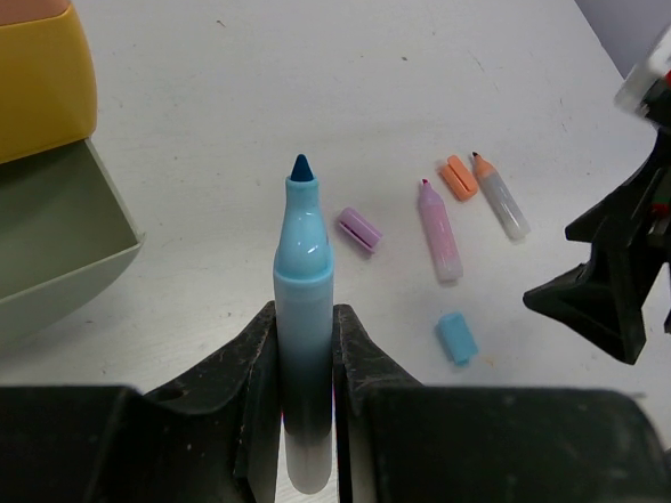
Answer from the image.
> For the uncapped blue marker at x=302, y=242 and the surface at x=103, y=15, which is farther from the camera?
the surface at x=103, y=15
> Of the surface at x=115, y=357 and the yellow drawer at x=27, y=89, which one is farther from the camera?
the surface at x=115, y=357
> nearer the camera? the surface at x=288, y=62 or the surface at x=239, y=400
the surface at x=239, y=400
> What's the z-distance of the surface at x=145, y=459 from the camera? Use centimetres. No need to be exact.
about 4cm
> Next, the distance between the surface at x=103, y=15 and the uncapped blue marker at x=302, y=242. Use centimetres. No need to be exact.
about 41cm
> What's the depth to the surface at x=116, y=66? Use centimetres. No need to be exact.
about 38cm
